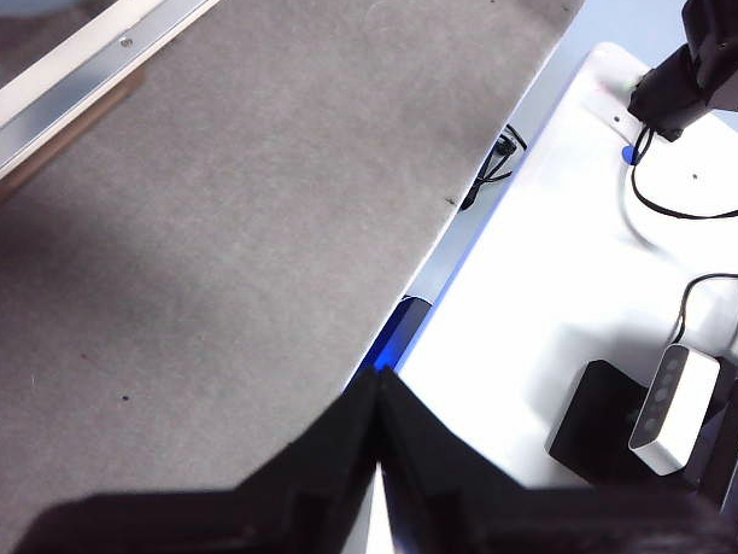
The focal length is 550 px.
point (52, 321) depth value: 0.34 m
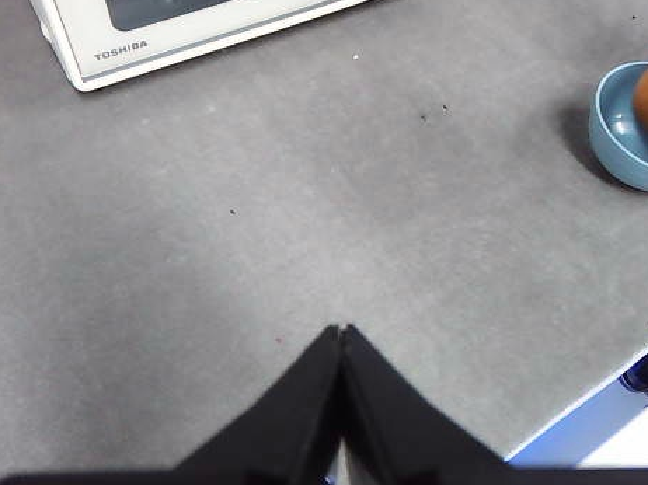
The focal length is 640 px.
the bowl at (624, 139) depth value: 0.53 m
